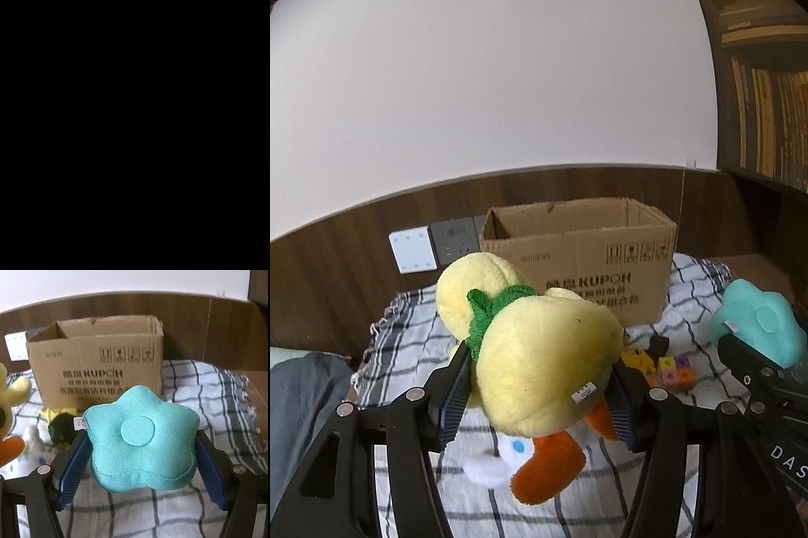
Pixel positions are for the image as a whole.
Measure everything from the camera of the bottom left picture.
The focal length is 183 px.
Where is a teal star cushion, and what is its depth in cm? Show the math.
Position in the image: (141, 437)
Edge pixels: (90, 440), (195, 436)
Apparent size = √((195 − 90)² + (440 − 436)²) = 105 px
True size ≈ 6.1 cm
Depth = focal length × true size / apparent size = 183 × 6.1 / 105 = 10.6 cm
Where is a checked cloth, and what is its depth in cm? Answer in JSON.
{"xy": [197, 390], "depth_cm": 38.7}
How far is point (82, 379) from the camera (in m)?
0.287
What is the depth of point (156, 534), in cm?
15.9
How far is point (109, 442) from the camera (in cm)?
9.9
